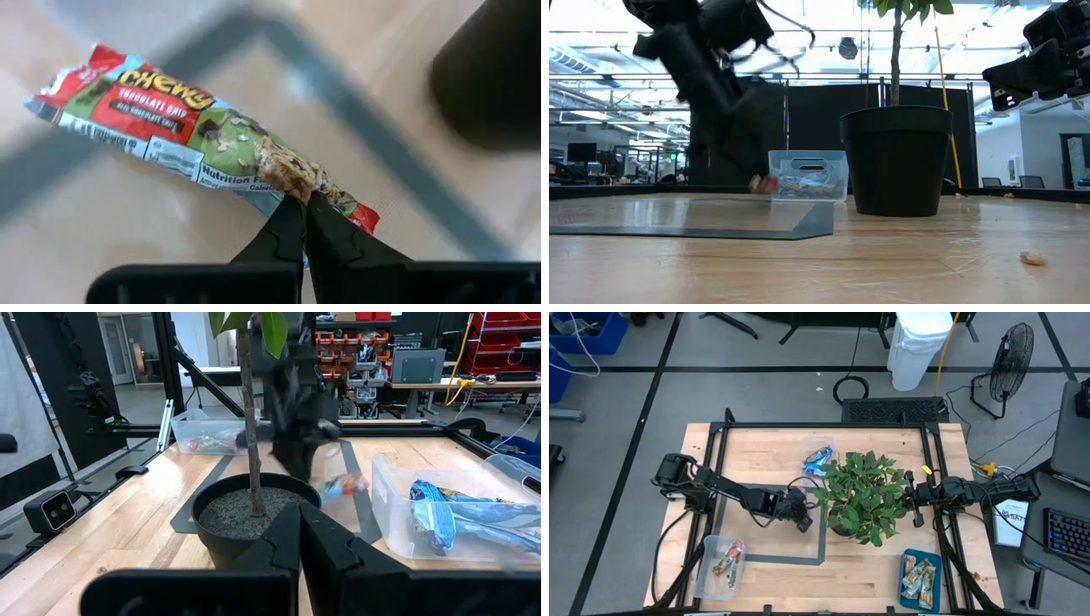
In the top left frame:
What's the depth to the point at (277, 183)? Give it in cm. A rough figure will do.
Its depth is about 10 centimeters.
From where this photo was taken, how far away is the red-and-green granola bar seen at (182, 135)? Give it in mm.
That's 101 millimeters.
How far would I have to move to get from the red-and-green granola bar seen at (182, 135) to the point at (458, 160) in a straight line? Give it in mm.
My estimate is 172 millimeters.
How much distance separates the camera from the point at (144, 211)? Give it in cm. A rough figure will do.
Somewhere near 13 centimeters.
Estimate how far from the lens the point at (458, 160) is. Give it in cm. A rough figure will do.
About 18 centimeters.
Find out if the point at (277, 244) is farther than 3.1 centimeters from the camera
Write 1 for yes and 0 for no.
1
